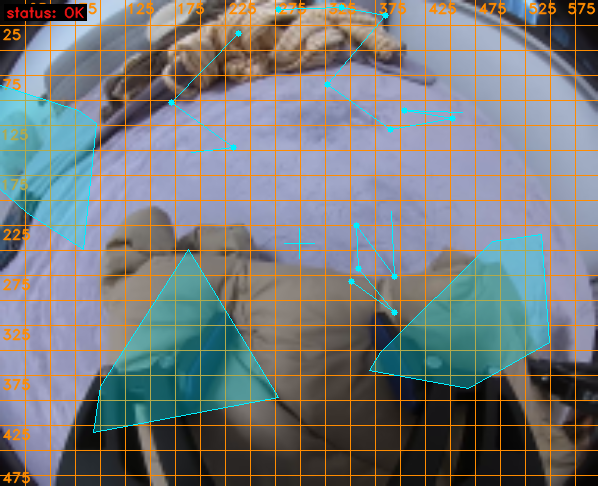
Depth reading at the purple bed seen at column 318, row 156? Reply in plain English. The purple bed seen at column 318, row 156 sits about 265 millimetres away.
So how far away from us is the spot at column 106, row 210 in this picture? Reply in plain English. Its depth is about 263 millimetres.
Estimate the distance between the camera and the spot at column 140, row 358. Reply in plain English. Close to 86 millimetres.
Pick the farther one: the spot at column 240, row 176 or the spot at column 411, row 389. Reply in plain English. I'd go with the spot at column 240, row 176.
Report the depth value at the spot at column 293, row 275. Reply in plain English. It's roughly 129 millimetres from the lens.
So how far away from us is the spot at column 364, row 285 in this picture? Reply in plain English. About 130 millimetres from the camera.
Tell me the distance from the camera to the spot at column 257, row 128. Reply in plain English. 302 millimetres from the camera.
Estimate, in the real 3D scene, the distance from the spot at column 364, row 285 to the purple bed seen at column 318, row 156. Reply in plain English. Straight line: 186 millimetres.
